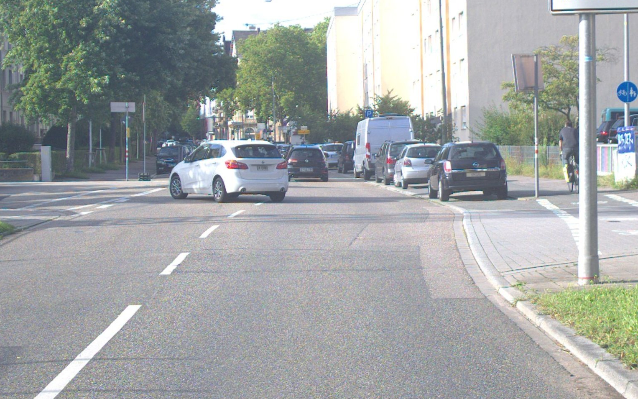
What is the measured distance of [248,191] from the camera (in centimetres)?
3513

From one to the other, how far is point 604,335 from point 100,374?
12.2 feet

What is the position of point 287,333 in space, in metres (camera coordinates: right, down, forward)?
(-0.25, 1.08, 11.65)

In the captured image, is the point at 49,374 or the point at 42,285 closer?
the point at 49,374

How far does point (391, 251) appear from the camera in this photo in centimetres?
1897

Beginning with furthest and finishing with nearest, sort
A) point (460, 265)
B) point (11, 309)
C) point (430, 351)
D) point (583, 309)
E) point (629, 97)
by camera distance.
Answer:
1. point (629, 97)
2. point (460, 265)
3. point (11, 309)
4. point (583, 309)
5. point (430, 351)

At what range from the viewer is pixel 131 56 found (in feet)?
205

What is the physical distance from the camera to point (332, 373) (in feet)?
31.9

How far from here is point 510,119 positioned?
6905cm

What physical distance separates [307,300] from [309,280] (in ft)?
6.53

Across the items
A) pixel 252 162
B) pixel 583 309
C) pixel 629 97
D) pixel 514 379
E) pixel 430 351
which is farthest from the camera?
pixel 629 97

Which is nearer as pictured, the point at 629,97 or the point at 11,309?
the point at 11,309

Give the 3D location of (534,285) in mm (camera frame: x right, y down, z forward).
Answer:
(2144, 845, 14221)

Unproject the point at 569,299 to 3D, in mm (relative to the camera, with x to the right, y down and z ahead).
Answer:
(2230, 887, 12770)

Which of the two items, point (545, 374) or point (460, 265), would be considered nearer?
point (545, 374)

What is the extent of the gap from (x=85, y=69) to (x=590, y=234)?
1703 inches

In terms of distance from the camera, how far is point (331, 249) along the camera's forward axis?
64.3 ft

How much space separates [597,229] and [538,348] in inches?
437

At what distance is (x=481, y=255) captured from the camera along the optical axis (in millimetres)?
18154

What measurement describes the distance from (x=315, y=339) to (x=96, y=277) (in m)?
6.12

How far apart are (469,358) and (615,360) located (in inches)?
43.6

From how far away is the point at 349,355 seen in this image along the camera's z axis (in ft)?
34.1

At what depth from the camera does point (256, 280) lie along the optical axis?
15713 mm
